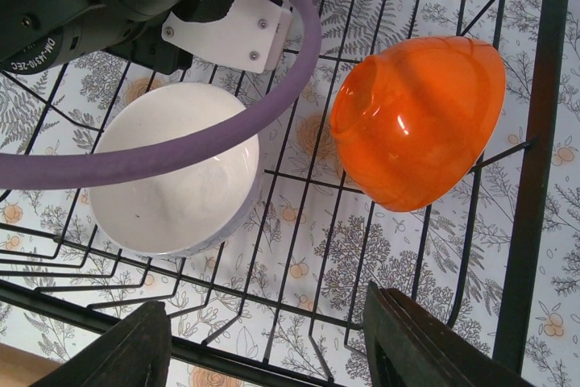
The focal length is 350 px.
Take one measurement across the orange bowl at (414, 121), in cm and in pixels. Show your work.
Physical span ≈ 9.0 cm
Opposite edges: (367, 57), (473, 163)
Apparent span = √((473 − 367)² + (163 − 57)²) = 150 px
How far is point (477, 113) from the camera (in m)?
0.179
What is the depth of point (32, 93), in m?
0.340
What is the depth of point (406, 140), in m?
0.192
